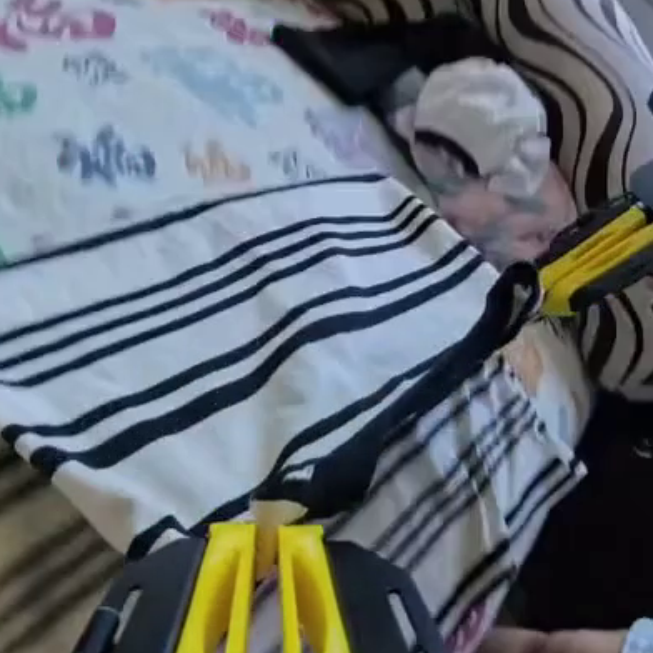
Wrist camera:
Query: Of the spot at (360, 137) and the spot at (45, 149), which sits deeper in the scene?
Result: the spot at (360, 137)
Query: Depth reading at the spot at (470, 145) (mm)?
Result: approximately 553 mm
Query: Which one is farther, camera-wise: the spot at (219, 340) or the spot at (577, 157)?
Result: the spot at (577, 157)
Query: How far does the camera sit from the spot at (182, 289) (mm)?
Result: approximately 302 mm
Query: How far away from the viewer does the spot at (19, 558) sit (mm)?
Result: approximately 170 mm
